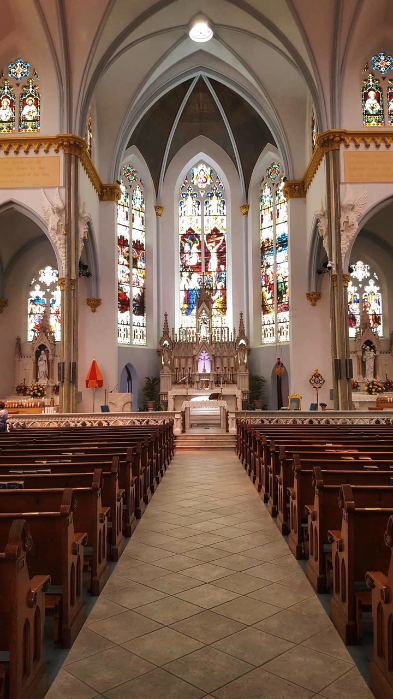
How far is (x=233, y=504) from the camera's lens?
26.3ft

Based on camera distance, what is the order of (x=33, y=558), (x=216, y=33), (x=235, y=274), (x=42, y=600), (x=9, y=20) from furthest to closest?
(x=235, y=274)
(x=216, y=33)
(x=9, y=20)
(x=33, y=558)
(x=42, y=600)

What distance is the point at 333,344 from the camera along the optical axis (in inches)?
715

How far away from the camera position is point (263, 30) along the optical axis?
2042cm

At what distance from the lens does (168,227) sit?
2845 centimetres

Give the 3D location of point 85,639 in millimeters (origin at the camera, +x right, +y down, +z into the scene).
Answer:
(-775, 2023, 3783)

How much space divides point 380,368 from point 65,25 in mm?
17818

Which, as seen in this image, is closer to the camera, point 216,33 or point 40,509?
point 40,509

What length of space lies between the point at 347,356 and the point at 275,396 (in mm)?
8934

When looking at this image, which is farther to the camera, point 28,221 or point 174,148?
point 174,148

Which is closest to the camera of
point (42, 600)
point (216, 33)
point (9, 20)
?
point (42, 600)

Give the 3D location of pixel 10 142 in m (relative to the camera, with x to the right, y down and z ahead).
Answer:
(-6.40, -7.11, 18.67)

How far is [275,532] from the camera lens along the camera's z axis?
6477 millimetres

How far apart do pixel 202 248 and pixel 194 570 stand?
81.7ft

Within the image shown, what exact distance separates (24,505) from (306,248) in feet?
66.3

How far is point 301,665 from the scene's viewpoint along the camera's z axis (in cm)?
338

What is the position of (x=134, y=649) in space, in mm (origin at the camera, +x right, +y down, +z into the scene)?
(-411, 1989, 3598)

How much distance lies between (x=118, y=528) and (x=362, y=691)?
3.27 m

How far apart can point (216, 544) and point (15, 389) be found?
65.2 ft

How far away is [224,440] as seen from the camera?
1583 cm

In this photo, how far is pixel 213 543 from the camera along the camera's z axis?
19.5 ft

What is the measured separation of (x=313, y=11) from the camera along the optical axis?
18.0 m

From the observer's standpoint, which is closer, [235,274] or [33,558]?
[33,558]
